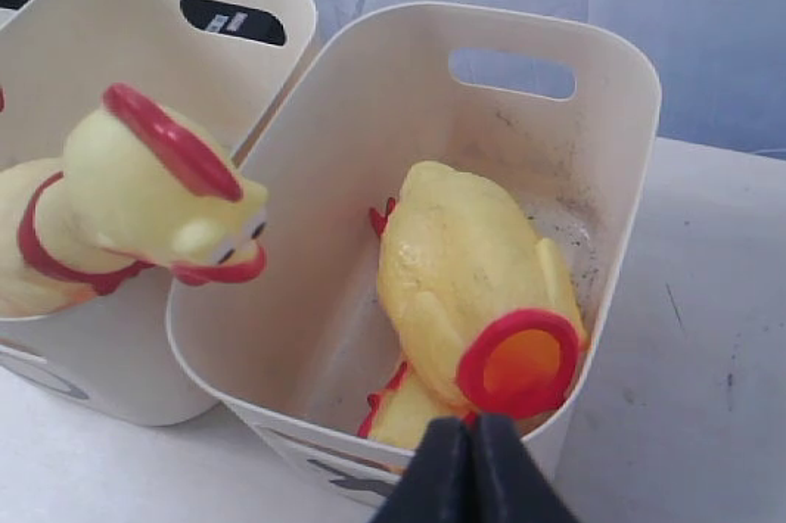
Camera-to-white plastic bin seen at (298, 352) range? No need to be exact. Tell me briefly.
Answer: 41 cm, roughly.
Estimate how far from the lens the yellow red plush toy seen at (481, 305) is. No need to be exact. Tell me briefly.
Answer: About 29 cm from the camera.
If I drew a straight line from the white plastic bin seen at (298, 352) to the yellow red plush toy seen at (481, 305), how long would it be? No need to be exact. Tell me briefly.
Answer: The distance is about 16 cm.
